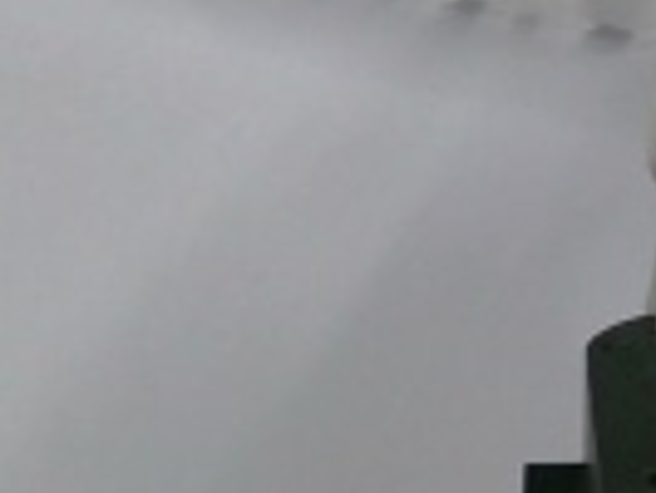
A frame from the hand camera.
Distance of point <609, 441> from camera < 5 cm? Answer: No.
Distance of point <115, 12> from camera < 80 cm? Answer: Yes.
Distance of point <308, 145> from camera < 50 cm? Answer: Yes.
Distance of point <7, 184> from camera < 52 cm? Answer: Yes.
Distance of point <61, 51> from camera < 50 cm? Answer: Yes.
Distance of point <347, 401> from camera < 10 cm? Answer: No.
